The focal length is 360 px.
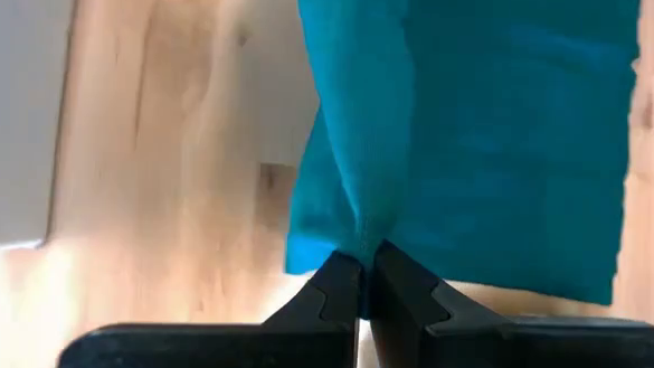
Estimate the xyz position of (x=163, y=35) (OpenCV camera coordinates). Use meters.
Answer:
(-0.119, -0.109, 0.266)

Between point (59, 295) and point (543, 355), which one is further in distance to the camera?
point (59, 295)

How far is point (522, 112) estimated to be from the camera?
29.7 centimetres

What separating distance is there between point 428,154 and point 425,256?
0.262 feet

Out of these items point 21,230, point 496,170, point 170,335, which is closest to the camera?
point 170,335

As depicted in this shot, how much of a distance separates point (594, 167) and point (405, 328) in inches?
12.62

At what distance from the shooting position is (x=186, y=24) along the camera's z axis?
0.269 meters

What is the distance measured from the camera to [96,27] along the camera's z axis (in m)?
0.260

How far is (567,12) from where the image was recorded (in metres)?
0.306

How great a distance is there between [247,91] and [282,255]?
0.125 meters

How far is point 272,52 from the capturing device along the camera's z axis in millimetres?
277

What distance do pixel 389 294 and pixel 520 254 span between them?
0.846 ft

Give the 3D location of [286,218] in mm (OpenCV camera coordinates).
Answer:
(-30, 26, 268)

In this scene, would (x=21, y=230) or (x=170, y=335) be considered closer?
(x=170, y=335)

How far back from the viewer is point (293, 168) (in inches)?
10.70

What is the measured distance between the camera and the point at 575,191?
0.299 metres

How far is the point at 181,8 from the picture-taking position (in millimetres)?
270

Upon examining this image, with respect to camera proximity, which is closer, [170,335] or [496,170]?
[170,335]

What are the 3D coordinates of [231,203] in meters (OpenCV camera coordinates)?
(-0.069, 0.014, 0.264)

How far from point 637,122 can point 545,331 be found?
1.289 ft

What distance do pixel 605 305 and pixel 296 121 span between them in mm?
301

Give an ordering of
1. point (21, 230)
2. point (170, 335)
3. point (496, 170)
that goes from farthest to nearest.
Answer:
point (496, 170), point (21, 230), point (170, 335)

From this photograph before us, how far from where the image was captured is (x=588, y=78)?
1.004ft
